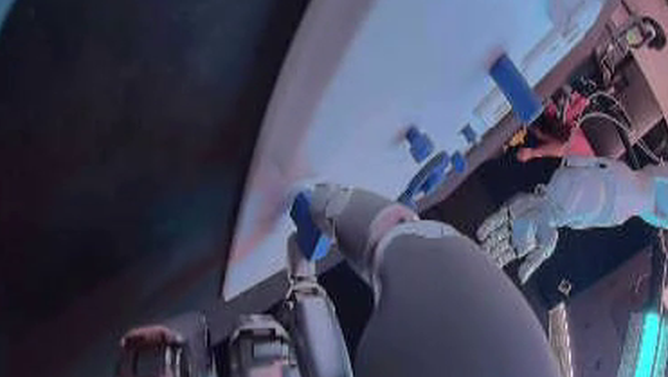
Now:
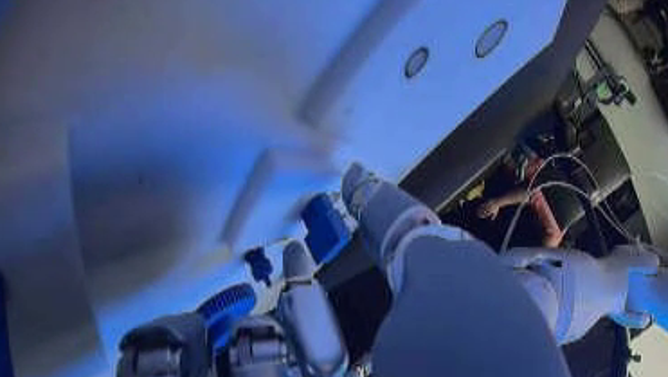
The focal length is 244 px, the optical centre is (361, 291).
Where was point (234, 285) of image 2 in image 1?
[444, 150]
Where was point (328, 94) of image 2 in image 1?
[532, 57]
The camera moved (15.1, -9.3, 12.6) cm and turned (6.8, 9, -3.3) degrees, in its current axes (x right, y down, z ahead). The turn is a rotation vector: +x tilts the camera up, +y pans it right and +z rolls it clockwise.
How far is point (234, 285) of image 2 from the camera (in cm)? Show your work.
Match in image 1: (444, 150)
Lens distortion: too large to triangulate
Depth by eye ≈ 16.0 cm
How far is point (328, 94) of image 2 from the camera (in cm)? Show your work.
Match in image 1: (532, 57)
Lens distortion: too large to triangulate
Depth by eye ≈ 6.9 cm
